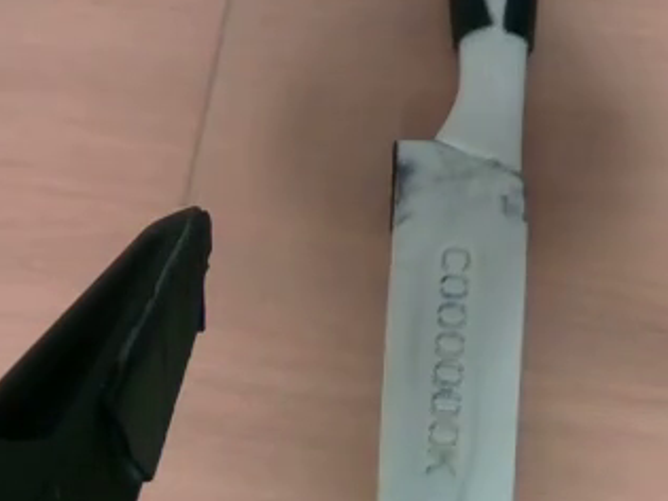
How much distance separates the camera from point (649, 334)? Its depth is about 19.4 centimetres.
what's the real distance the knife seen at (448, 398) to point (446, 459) Roughly 1.6 centimetres in a straight line.
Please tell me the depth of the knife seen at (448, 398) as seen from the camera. Its depth is about 18.9 centimetres.
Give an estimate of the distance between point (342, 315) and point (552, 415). Estimated: 6.8 centimetres.
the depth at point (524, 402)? 19.6 centimetres, roughly.
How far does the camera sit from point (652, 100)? It's about 21.0 centimetres away.
